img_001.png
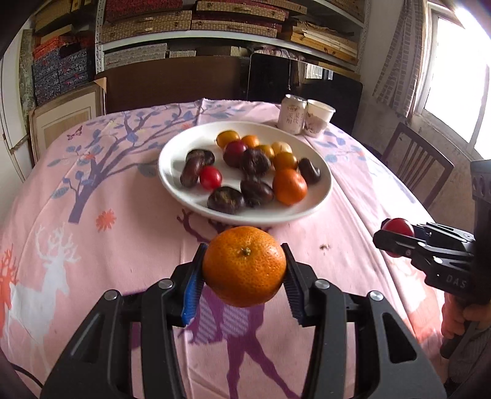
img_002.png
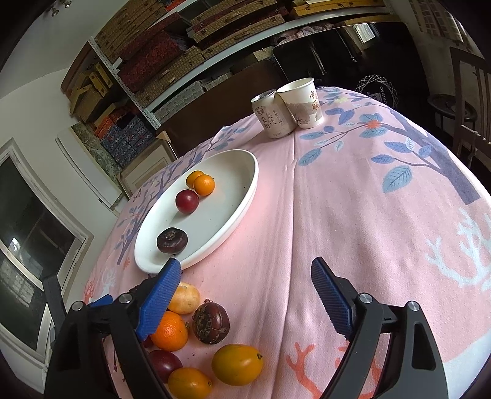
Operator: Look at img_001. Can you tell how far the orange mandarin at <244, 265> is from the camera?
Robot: 8.5 centimeters
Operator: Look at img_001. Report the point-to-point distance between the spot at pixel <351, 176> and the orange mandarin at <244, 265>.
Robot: 32.9 centimeters
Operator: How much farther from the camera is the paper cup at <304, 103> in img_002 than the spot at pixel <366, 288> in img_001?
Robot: 10.6 centimeters
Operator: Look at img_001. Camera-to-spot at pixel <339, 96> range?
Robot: 112.3 centimeters
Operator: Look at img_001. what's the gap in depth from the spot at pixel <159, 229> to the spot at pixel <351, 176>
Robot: 12.6 centimeters
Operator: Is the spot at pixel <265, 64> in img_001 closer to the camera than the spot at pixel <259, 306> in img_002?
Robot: no
